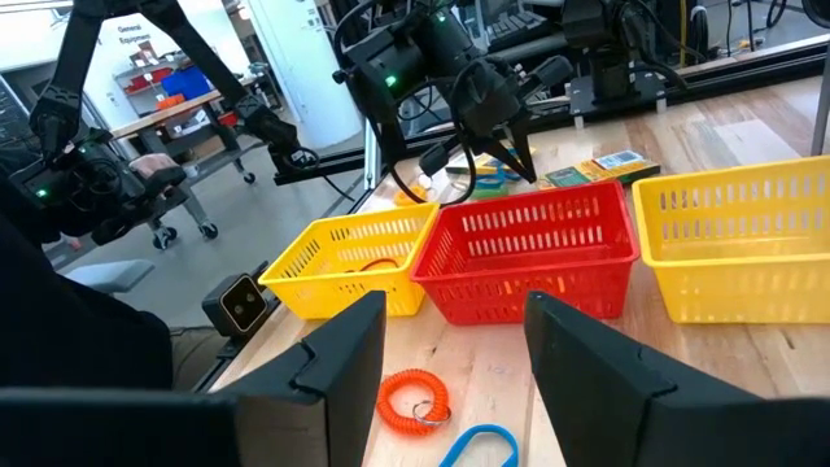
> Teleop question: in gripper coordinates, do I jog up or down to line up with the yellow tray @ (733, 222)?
down
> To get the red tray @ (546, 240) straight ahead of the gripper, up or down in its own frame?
down
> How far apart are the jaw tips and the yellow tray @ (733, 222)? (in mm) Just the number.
296
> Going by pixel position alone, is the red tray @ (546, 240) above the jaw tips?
yes
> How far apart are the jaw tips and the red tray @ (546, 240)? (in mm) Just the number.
281
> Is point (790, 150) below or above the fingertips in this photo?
above
